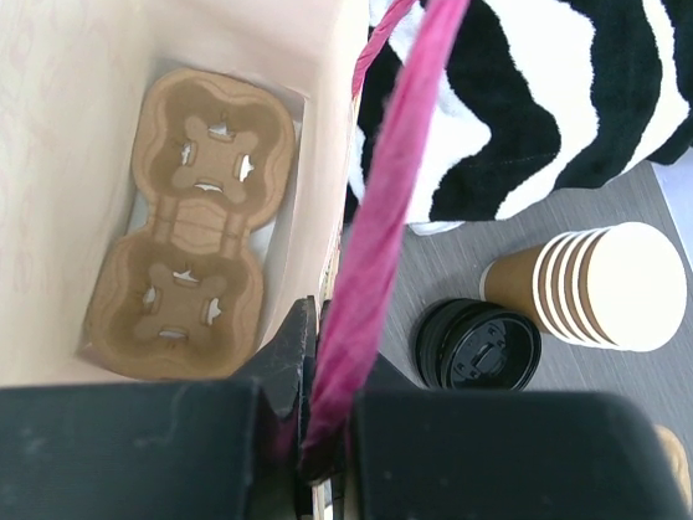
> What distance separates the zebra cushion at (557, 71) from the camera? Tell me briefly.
Somewhere near 32.4 centimetres.
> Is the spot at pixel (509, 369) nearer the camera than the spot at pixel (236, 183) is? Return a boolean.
False
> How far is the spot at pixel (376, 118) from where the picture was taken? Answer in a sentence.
That's 37.9 centimetres.
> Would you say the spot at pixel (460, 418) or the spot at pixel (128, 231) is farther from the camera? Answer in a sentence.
I'd go with the spot at pixel (128, 231).
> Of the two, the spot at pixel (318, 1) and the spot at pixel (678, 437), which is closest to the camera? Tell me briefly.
The spot at pixel (678, 437), it seems.
